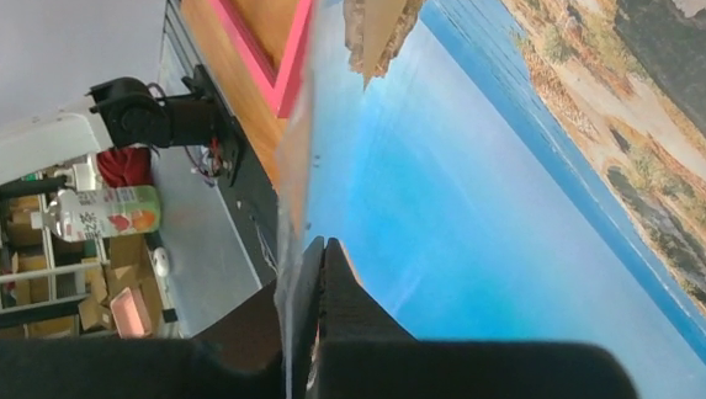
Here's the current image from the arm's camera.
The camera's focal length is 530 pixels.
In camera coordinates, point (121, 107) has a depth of 0.61 meters.
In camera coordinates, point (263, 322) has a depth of 0.09 meters.
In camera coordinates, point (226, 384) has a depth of 0.04 meters.
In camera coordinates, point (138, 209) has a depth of 1.01 meters.
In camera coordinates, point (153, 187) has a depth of 1.06 meters.
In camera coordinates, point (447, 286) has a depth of 0.36 meters.
